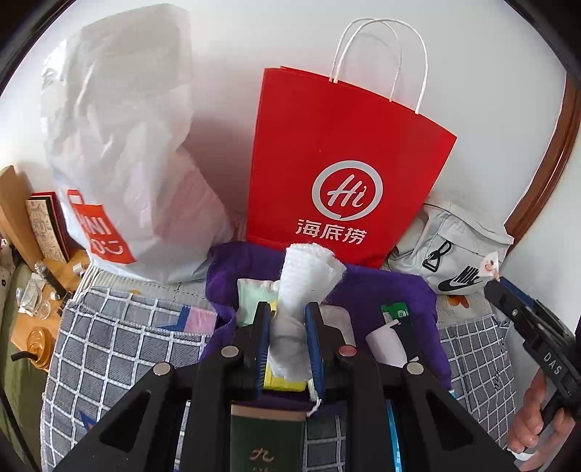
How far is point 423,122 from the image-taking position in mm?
175

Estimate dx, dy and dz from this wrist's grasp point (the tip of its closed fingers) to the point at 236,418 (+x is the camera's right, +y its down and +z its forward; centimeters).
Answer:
(-4.5, 11.4, 2.5)

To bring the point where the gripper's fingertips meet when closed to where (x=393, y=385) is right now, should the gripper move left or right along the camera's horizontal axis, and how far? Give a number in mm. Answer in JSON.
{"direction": "right", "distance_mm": 37}

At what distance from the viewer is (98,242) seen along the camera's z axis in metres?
0.181

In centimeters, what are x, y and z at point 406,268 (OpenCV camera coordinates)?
(21.5, 2.8, 36.0)

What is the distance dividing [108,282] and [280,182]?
0.291 meters

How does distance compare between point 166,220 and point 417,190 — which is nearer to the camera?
point 166,220

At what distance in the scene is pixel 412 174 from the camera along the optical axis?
223 millimetres

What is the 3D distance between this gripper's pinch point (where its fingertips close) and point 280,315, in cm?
0.7

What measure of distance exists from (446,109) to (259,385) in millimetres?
442

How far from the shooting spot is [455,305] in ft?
1.241

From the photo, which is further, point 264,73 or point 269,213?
point 269,213

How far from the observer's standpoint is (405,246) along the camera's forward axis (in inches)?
13.58

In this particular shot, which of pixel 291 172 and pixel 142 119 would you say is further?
pixel 291 172

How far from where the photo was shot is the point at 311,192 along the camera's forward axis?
250 millimetres

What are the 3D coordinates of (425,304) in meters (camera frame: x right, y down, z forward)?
(0.236, 0.089, 0.321)

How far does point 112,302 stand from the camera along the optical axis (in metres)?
0.241

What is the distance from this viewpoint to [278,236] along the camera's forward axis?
309 mm

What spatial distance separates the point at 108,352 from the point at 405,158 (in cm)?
43.5

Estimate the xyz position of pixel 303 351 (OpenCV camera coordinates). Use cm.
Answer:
(0.9, 5.5, 11.6)

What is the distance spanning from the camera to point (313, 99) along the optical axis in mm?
171

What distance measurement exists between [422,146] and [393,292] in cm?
24.4

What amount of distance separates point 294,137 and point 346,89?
0.239 feet

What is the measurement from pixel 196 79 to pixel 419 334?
0.519 m

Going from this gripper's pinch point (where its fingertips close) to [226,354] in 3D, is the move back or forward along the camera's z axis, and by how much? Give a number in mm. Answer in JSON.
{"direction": "back", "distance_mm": 58}

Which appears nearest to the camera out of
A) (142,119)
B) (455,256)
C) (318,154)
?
(142,119)

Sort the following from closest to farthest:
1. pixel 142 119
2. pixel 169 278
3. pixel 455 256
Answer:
pixel 142 119
pixel 169 278
pixel 455 256
